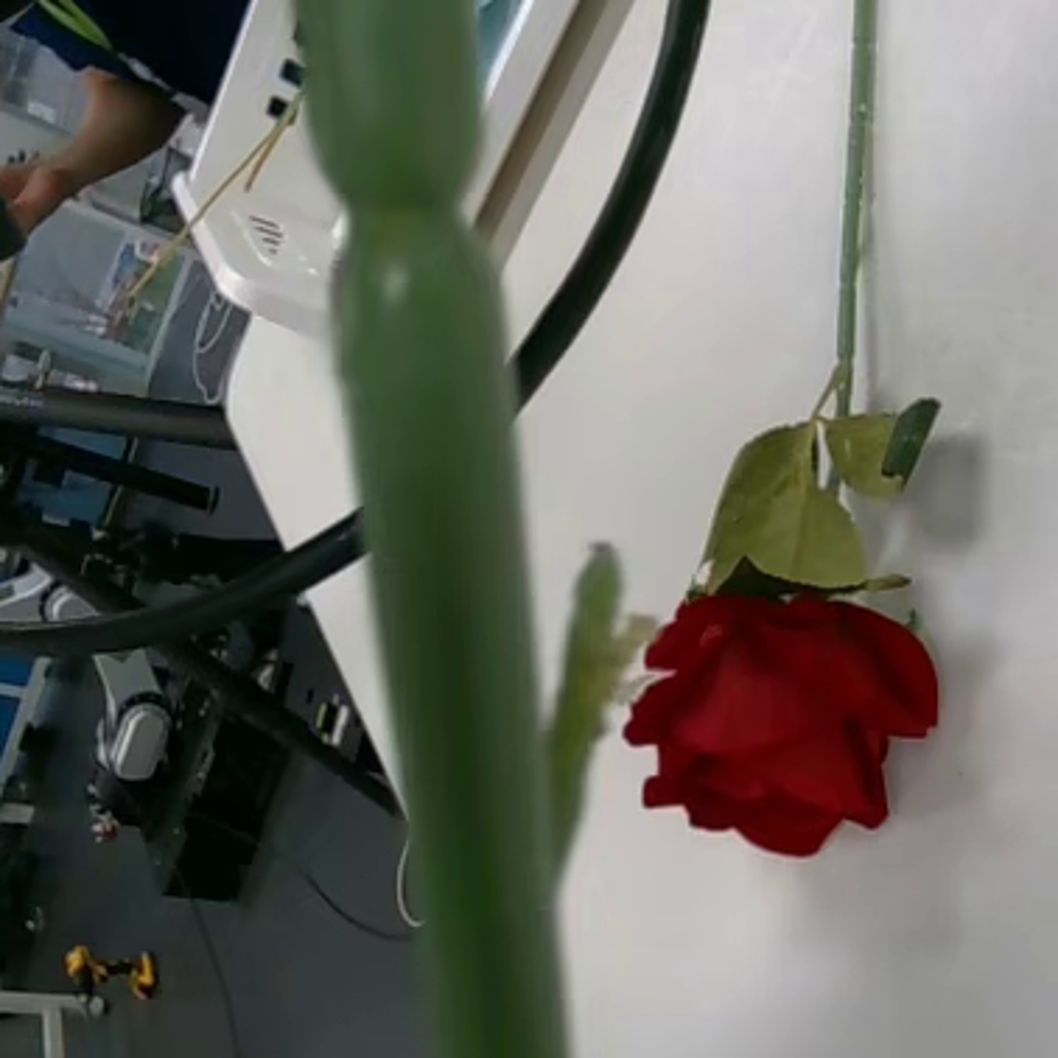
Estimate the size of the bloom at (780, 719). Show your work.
Real span ≈ 7.2 cm
Opposite edges: (743, 832), (821, 598)
Apparent span = √((821 - 743)² + (832 - 598)²) = 247 px
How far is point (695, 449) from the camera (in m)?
0.415
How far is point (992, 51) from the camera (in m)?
0.335
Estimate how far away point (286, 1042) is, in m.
2.245
